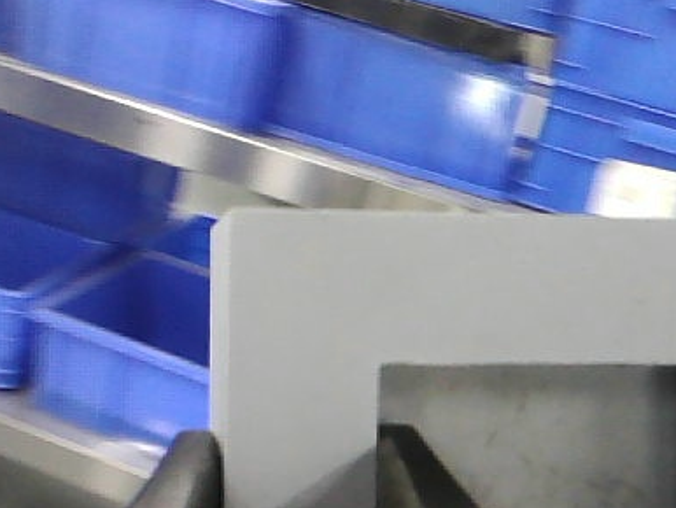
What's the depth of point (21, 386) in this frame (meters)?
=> 1.30
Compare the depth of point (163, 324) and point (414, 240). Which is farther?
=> point (163, 324)
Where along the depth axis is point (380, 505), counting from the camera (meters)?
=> 0.12
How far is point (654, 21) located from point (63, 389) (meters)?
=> 0.91
